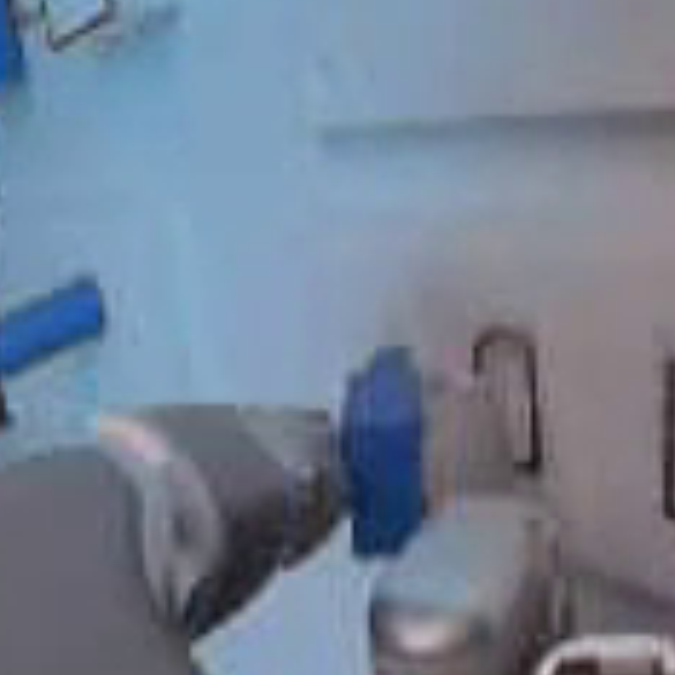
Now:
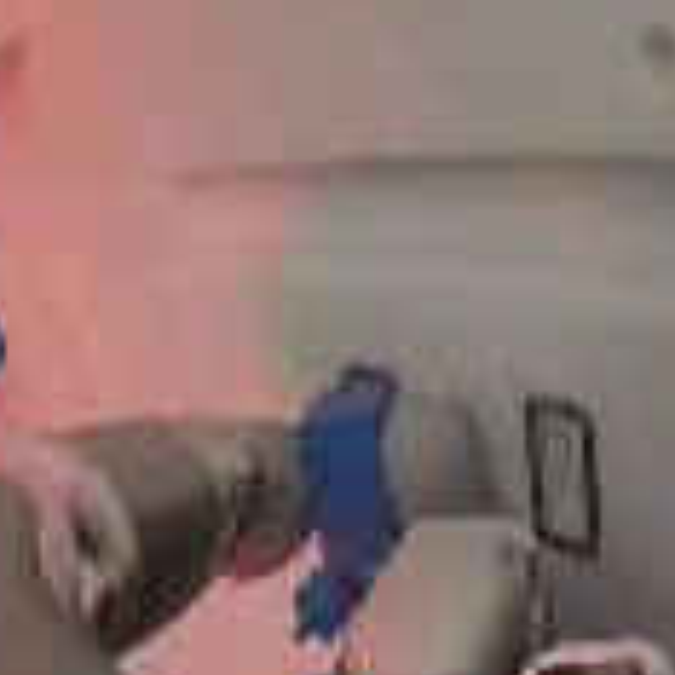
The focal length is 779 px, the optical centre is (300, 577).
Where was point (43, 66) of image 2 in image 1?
[200, 26]
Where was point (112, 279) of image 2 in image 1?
[236, 246]
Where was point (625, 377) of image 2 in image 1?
out of view
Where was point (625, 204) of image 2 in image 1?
out of view
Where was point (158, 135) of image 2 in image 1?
[320, 88]
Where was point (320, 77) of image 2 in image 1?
[499, 33]
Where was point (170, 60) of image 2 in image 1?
[345, 13]
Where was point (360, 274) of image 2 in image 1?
[508, 237]
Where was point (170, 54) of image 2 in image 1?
[346, 8]
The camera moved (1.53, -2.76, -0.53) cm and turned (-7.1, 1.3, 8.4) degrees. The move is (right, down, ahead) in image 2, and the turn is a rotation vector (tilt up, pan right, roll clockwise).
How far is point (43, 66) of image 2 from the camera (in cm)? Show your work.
Match in image 1: (200, 26)
Lens distortion: too large to triangulate
Estimated depth ≈ 16.3 cm
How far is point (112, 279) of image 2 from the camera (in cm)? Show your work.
Match in image 1: (236, 246)
Lens distortion: too large to triangulate
Estimated depth ≈ 18.8 cm
